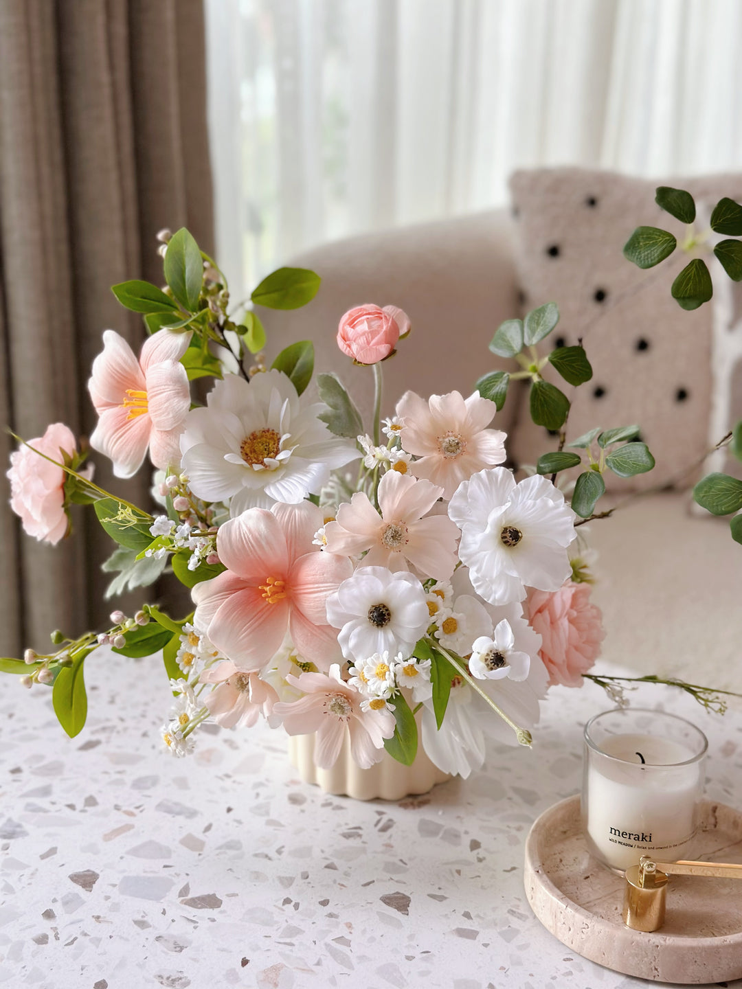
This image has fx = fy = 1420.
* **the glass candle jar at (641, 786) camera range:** 85.8 cm
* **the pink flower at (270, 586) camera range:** 82.9 cm
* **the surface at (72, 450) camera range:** 95.7 cm
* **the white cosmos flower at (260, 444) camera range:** 87.0 cm
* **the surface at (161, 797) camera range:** 99.4 cm
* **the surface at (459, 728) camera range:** 87.2 cm
